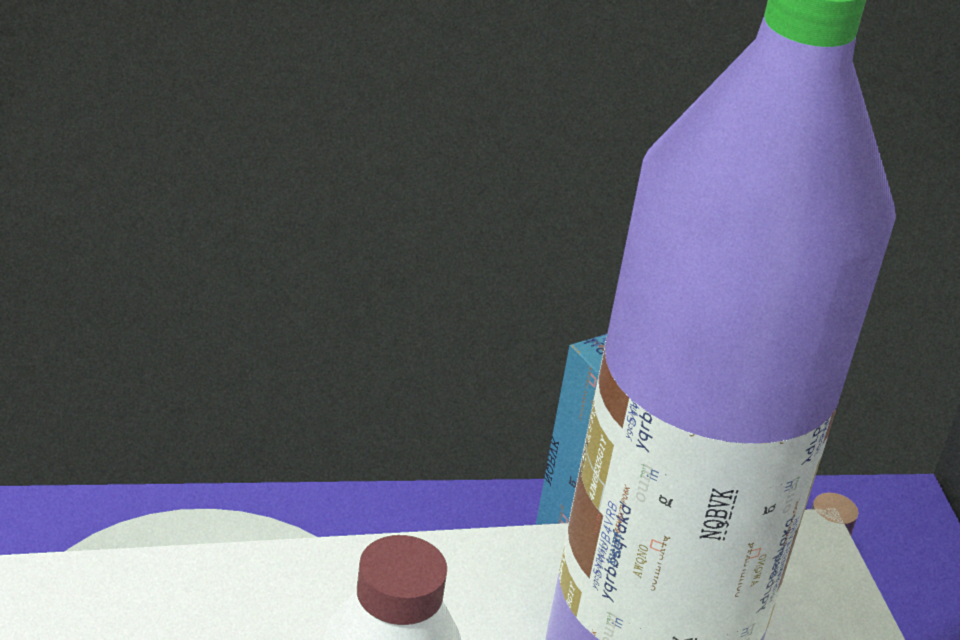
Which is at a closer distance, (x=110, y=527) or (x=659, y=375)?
(x=659, y=375)

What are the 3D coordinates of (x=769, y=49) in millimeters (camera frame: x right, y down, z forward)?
(93, -86, 557)

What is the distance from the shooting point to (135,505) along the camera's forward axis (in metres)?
1.060

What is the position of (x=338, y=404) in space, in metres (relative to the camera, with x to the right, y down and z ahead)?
(-0.174, 0.104, 2.137)

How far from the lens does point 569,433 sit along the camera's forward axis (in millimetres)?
969

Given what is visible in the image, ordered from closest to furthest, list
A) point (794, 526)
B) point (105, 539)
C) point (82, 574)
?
point (794, 526) < point (82, 574) < point (105, 539)

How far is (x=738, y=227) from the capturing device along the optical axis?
1.847 ft

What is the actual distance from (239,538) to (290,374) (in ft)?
3.764

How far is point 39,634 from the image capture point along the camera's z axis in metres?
0.703

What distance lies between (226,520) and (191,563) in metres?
0.295

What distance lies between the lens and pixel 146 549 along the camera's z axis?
0.748 metres

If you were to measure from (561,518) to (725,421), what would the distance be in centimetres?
40.5

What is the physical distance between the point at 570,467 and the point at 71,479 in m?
1.126

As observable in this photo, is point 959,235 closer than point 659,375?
No

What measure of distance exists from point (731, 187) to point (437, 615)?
17.6 cm

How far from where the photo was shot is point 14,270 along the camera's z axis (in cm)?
227.7

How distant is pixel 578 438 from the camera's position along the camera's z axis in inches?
37.89

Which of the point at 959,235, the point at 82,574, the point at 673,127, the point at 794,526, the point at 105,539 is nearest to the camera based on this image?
the point at 673,127

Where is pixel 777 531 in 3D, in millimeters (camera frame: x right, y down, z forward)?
(110, 78, 645)

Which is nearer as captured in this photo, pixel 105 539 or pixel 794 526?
pixel 794 526

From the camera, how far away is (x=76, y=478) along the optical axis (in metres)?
1.977

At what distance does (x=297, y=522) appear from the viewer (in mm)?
1066

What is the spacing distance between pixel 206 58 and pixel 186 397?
852 millimetres
